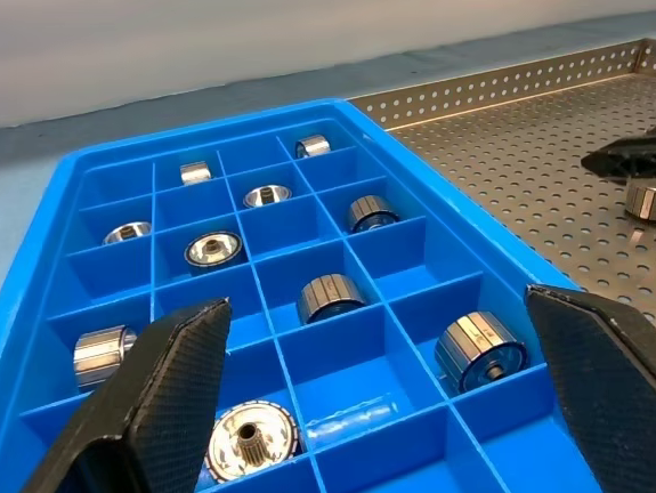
Which is closest to the camera between point x=139, y=151 and point x=391, y=312? Tell me briefly. -> The nearer one is point x=391, y=312.
How far does the camera sit from point x=372, y=89? Tell me briefly. -> Point x=372, y=89 sits about 56.0 centimeters away.
distance camera point x=452, y=145
Tell me briefly. -> Roughly 42.4 centimeters from the viewpoint.
